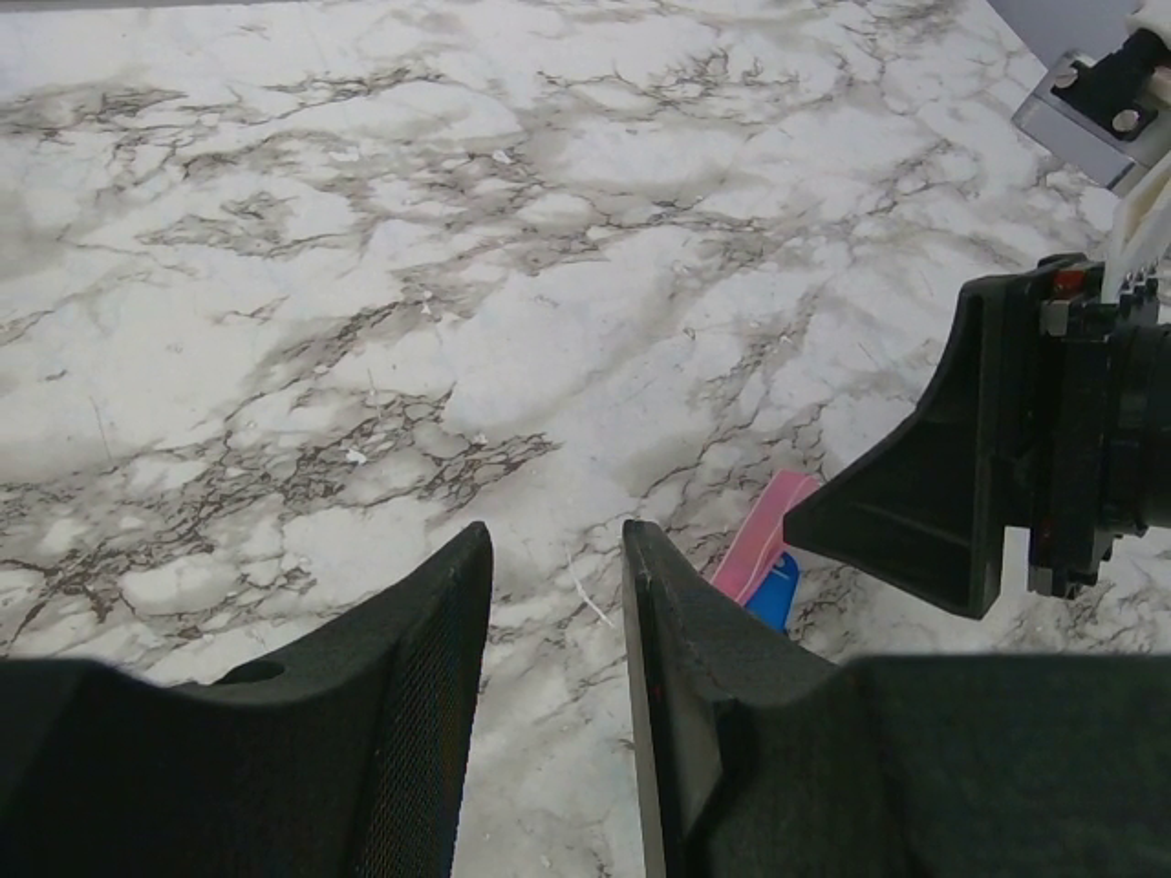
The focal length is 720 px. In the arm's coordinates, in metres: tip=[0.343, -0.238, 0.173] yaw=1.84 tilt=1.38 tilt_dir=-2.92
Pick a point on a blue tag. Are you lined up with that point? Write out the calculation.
Blue tag: at (771, 604)
Going straight down, the gripper lands at: (479, 683)
Offset right in the image ~ 0.128 m
Offset up in the image ~ 0.037 m
Image right, in the arm's axes = (cos(yaw), sin(yaw)) = (cos(1.84), sin(1.84)) = (-0.266, 0.964)
Image up, in the arm's axes = (-sin(yaw), cos(yaw)) = (-0.964, -0.266)
Move = offset right * image right + offset up * image up = 0.128 * (-0.266, 0.964) + 0.037 * (-0.964, -0.266) = (-0.070, 0.114) m
New position = tip + move = (0.343, -0.238) + (-0.070, 0.114) = (0.273, -0.124) m
Distance to move = sqrt((-0.070)**2 + 0.114**2) = 0.134 m
Lined up (within 0.02 m)? 0.134 >= 0.02, so no
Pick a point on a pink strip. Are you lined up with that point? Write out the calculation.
Pink strip: at (758, 547)
Going straight down, the gripper lands at: (479, 683)
Offset right in the image ~ 0.117 m
Offset up in the image ~ 0.058 m
Image right, in the arm's axes = (cos(yaw), sin(yaw)) = (cos(1.84), sin(1.84)) = (-0.266, 0.964)
Image up, in the arm's axes = (-sin(yaw), cos(yaw)) = (-0.964, -0.266)
Move = offset right * image right + offset up * image up = 0.117 * (-0.266, 0.964) + 0.058 * (-0.964, -0.266) = (-0.087, 0.097) m
New position = tip + move = (0.343, -0.238) + (-0.087, 0.097) = (0.256, -0.141) m
Distance to move = sqrt((-0.087)**2 + 0.097**2) = 0.130 m
Lined up (within 0.02 m)? 0.130 >= 0.02, so no
